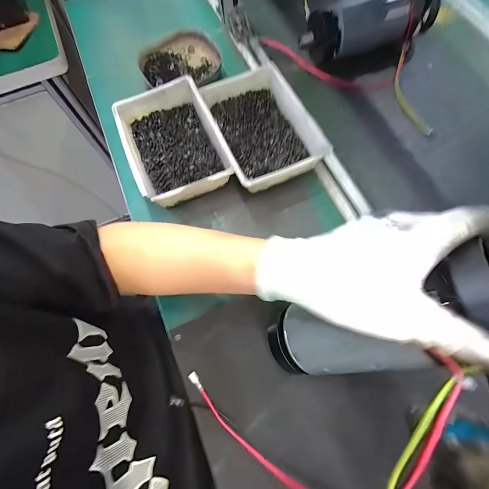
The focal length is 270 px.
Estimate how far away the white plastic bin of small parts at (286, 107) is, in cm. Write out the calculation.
Opposite edges: (241, 73), (287, 180)
True size ≈ 18.7 cm
Apparent size = √((287 - 241)² + (180 - 73)²) = 116 px
Depth = focal length · true size / apparent size = 270 · 18.7 / 116 = 43.5 cm
